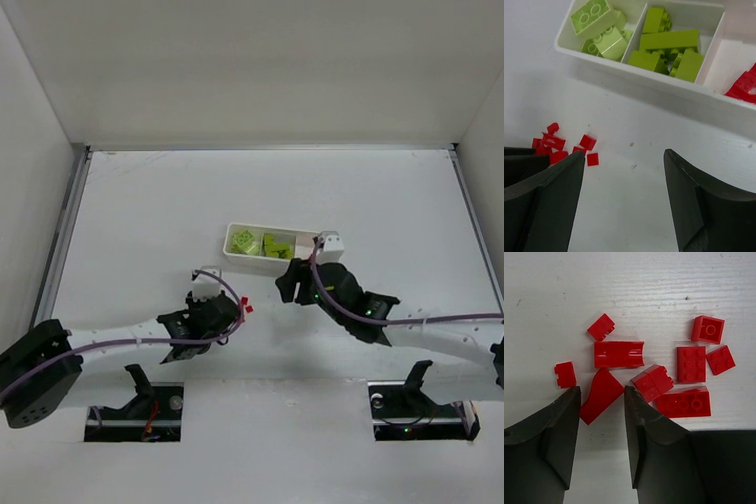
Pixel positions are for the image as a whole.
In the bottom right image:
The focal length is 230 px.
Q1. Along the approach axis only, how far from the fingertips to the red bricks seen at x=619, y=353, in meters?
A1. 0.015 m.

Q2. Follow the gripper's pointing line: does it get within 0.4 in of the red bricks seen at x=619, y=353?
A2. Nope.

